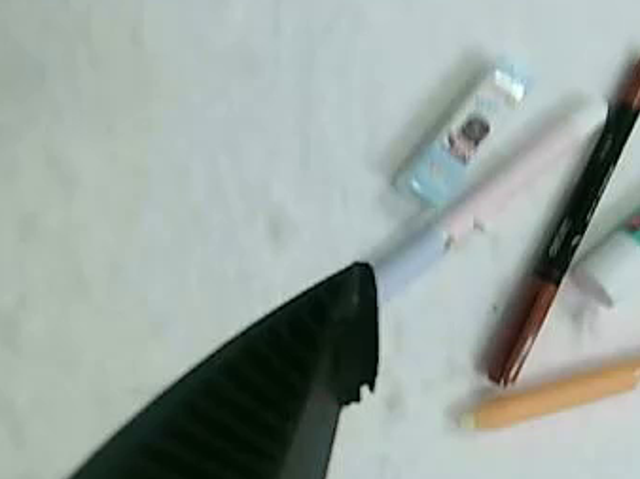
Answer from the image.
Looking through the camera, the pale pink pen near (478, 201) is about 30.4 cm away.
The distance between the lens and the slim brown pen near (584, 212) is 30.5 cm.
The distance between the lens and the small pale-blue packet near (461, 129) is 30.2 cm.
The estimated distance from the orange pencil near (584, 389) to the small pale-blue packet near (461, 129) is 10.4 cm.
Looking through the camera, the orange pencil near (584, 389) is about 30.3 cm away.
